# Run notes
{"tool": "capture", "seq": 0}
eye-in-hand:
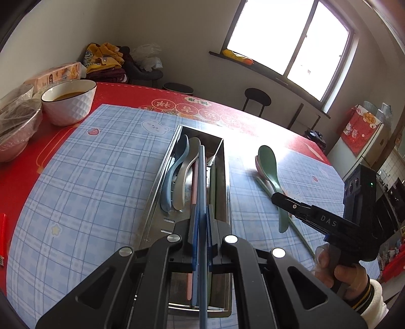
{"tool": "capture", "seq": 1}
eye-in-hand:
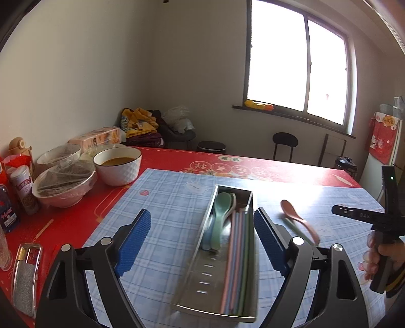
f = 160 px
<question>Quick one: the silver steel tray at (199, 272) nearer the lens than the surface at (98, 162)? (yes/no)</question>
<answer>yes</answer>
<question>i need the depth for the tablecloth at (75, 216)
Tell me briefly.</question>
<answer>25.3 centimeters, roughly.</answer>
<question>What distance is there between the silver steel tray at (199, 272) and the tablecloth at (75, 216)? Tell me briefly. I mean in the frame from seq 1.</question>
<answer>28.9 centimeters</answer>
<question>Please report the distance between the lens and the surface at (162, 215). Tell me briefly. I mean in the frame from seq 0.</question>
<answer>It's about 18.9 centimeters away.</answer>
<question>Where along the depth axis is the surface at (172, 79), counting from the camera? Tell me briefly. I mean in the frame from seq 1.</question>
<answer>The depth is 117.5 centimeters.</answer>
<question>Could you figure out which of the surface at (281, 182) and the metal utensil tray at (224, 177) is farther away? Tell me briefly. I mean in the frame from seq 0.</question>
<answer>It would be the surface at (281, 182).</answer>
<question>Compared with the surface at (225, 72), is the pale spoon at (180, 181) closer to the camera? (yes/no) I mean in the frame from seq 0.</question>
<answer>yes</answer>
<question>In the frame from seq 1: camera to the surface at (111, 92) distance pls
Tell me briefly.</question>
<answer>That's 75.3 centimeters.</answer>
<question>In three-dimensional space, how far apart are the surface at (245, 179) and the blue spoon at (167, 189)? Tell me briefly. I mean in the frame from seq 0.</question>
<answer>Close to 16.1 centimeters.</answer>
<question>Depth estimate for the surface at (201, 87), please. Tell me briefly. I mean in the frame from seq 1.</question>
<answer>It's 119.3 centimeters away.</answer>
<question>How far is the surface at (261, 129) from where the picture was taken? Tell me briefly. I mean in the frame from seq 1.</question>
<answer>I'd say 127.8 centimeters.</answer>
